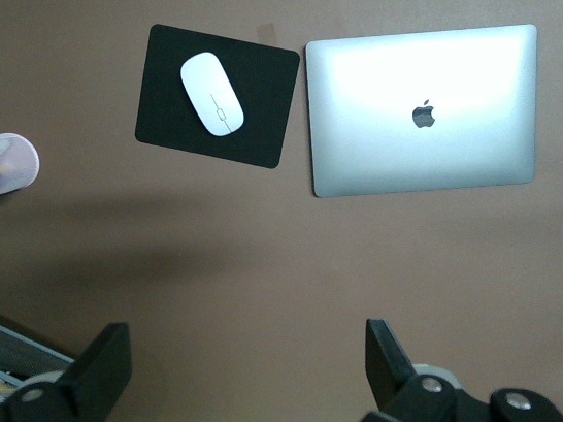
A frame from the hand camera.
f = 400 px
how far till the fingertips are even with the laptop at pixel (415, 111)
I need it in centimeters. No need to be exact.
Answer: approximately 38 cm
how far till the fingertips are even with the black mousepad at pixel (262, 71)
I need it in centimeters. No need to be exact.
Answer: approximately 39 cm
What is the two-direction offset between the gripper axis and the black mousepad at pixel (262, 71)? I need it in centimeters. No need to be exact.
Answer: left: 1 cm, up: 17 cm
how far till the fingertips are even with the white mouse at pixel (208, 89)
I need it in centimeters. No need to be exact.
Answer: approximately 37 cm
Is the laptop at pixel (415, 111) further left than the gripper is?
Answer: no
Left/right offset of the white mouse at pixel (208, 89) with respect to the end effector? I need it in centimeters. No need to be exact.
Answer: left: 8 cm
